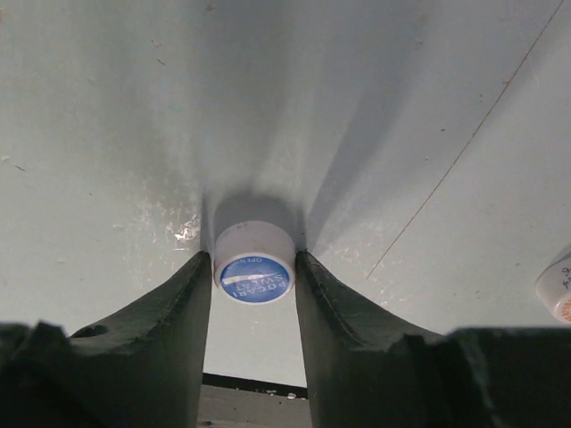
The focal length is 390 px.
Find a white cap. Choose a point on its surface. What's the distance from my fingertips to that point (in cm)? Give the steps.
Where the fingertips would meet: pixel (252, 260), depth ≈ 14.9 cm
White cap: pixel (254, 254), depth ≈ 12.5 cm
Ahead = object depth − fingertip depth = 12.5 − 14.9 = -2.4 cm
Right of the fingertips ≈ 0.1 cm
Down from the fingertips ≈ -0.5 cm
Total distance = √(ahead² + right² + down²) = √((-2.4)² + 0.1² + (-0.5)²) = 2.5 cm
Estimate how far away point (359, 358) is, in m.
0.05
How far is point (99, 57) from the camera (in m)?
0.10
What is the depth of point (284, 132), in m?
0.12
